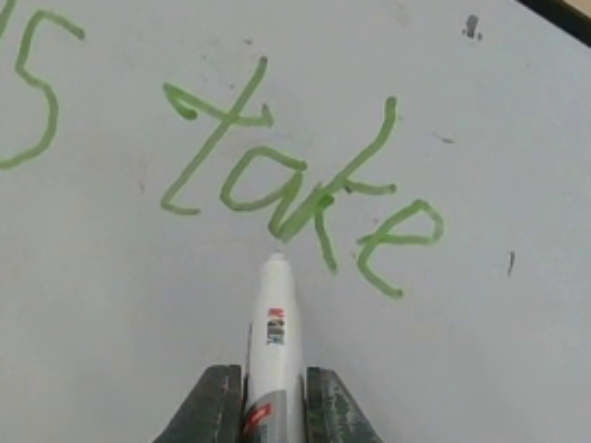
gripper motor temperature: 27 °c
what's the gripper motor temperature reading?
the gripper motor is reading 27 °c.

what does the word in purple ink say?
the ink is green, and it says take

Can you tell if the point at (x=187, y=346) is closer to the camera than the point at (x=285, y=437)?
No

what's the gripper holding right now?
a white marker

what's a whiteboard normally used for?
writing and drawing with erasable markers

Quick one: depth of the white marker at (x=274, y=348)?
145 millimeters

